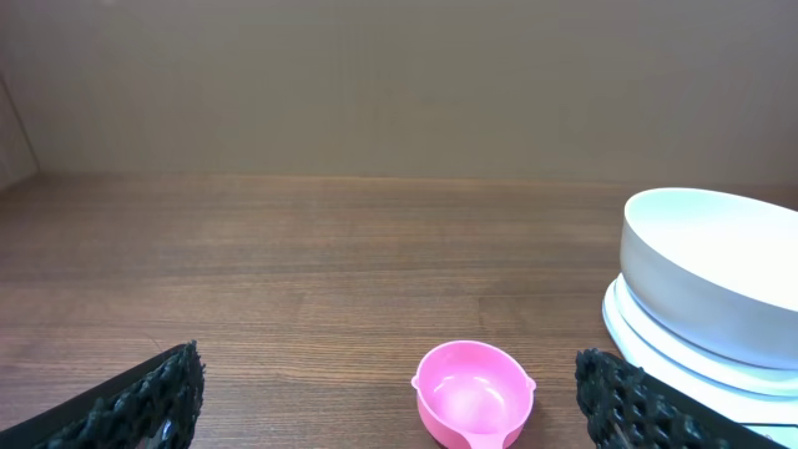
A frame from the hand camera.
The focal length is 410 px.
[request] In gripper-forward terms, how far away is the scale located at <757, 403> from the tips? Tell me briefly.
[reply] About 0.115 m.
[request] In gripper-forward terms, how far away is the white bowl located at <711, 241> from the tips? Tell me briefly.
[reply] About 0.246 m.
[request] In gripper-forward terms, how far away is the pink scoop located at <471, 384> from the tips? Tell me briefly.
[reply] About 0.138 m.
[request] Should the hand be moved left or right to match up with the pink scoop located at <471, 384>? Tell me briefly.
[reply] Confirmed: right.
[request] Which way should the end effector shift to line up with the scale located at <757, 403>, left or right? Answer in a sentence.
[reply] Pretty sure it's right.
[request] Determine if the white bowl located at <711, 241> is positioned left of the end effector.
[reply] no
[request] How far vertically does the pink scoop located at <471, 384> sit from the gripper's forward line, in the gripper's own frame? Tell me briefly.
[reply] Should be 0.157 m down.
